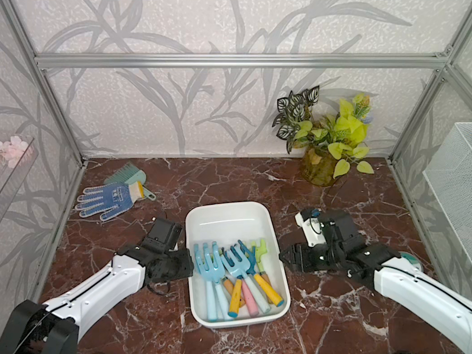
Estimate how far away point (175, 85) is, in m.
1.046
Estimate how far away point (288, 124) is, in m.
1.022
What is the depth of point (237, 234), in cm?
99.4
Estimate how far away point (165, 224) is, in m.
0.698
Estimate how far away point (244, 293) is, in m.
0.885
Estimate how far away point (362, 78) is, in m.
1.038
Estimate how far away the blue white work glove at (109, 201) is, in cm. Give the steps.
Physical size ≈ 22.8 cm
Edge pixels: (75, 207), (143, 195)
Size in pixels = √((143 − 75)² + (207 − 195)²) = 69 px
Focal length ≈ 330 px
Depth = focal length × physical size ÷ size in pixels = 330 × 22.8 ÷ 69 = 109.0 cm
